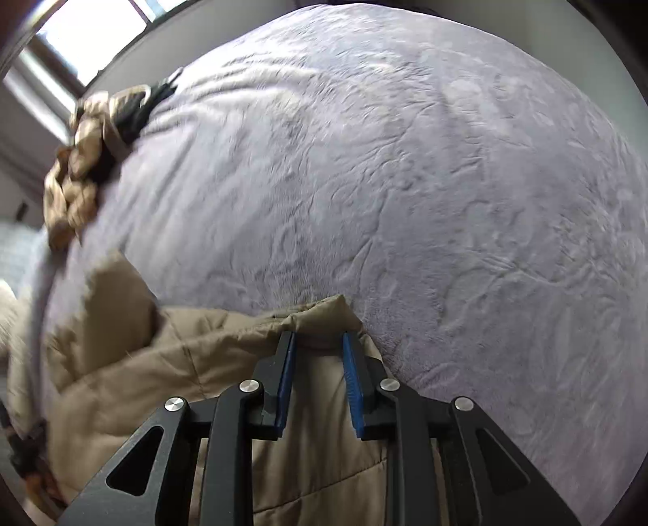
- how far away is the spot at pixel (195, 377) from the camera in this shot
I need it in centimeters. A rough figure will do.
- 12 centimeters
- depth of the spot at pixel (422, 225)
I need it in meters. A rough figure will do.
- 0.15 meters
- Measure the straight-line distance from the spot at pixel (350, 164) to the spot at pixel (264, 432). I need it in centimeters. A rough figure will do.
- 19 centimeters
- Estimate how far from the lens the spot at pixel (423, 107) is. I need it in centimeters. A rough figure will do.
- 19 centimeters
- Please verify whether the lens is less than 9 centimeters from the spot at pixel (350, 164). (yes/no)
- no
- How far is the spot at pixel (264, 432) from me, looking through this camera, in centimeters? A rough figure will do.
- 6 centimeters
